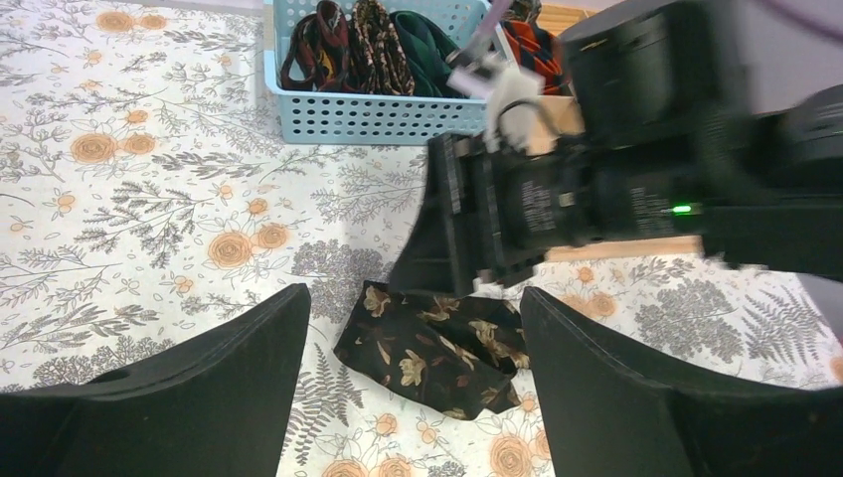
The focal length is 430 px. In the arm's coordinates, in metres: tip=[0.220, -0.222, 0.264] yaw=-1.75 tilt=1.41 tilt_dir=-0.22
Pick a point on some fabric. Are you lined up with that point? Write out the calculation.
Fabric: pixel (437, 347)
Spot straight below the gripper: (350, 415)
Offset right in the image ≈ 0.060 m
Offset up in the image ≈ 0.043 m
Image right, in the arm's axes = (cos(yaw), sin(yaw)) = (cos(-1.75), sin(-1.75)) = (-0.178, -0.984)
Image up, in the arm's axes = (-sin(yaw), cos(yaw)) = (0.984, -0.178)
Move = offset right · image right + offset up · image up = 0.060 · (-0.178, -0.984) + 0.043 · (0.984, -0.178) = (0.032, -0.067) m
Goal = tip + move = (0.220, -0.222) + (0.032, -0.067) = (0.252, -0.289) m
Length of the move = √(0.032² + (-0.067)²) = 0.074 m
Lined up (within 0.02 m)? 0.074 ≥ 0.02, so no
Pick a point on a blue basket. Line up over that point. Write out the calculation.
Blue basket: pixel (326, 118)
Spot straight below the gripper: (350, 415)
Offset right in the image ≈ -0.055 m
Offset up in the image ≈ 0.294 m
Image right, in the arm's axes = (cos(yaw), sin(yaw)) = (cos(-1.75), sin(-1.75)) = (-0.178, -0.984)
Image up, in the arm's axes = (-sin(yaw), cos(yaw)) = (0.984, -0.178)
Move = offset right · image right + offset up · image up = -0.055 · (-0.178, -0.984) + 0.294 · (0.984, -0.178) = (0.299, 0.002) m
Goal = tip + move = (0.220, -0.222) + (0.299, 0.002) = (0.519, -0.220) m
Length of the move = √(0.299² + 0.002²) = 0.299 m
Lined up to begin with (within 0.02 m)? 0.299 ≥ 0.02, so no
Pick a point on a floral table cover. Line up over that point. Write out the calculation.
Floral table cover: pixel (174, 214)
Spot straight below the gripper: (350, 415)
Offset right in the image ≈ -0.188 m
Offset up in the image ≈ 0.178 m
Image right, in the arm's axes = (cos(yaw), sin(yaw)) = (cos(-1.75), sin(-1.75)) = (-0.178, -0.984)
Image up, in the arm's axes = (-sin(yaw), cos(yaw)) = (0.984, -0.178)
Move = offset right · image right + offset up · image up = -0.188 · (-0.178, -0.984) + 0.178 · (0.984, -0.178) = (0.209, 0.153) m
Goal = tip + move = (0.220, -0.222) + (0.209, 0.153) = (0.429, -0.069) m
Length of the move = √(0.209² + 0.153²) = 0.259 m
Lined up to begin with (within 0.02 m)? 0.259 ≥ 0.02, so no
